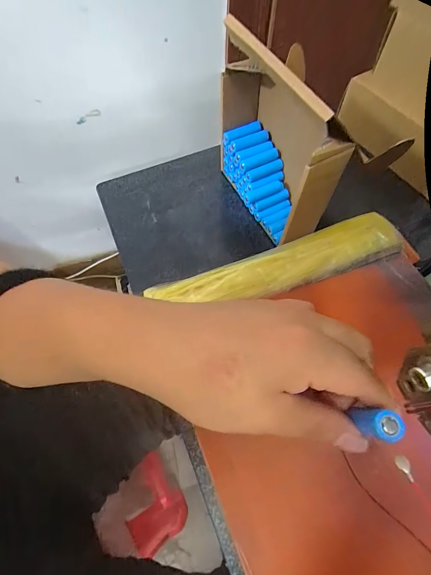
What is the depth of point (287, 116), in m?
0.31
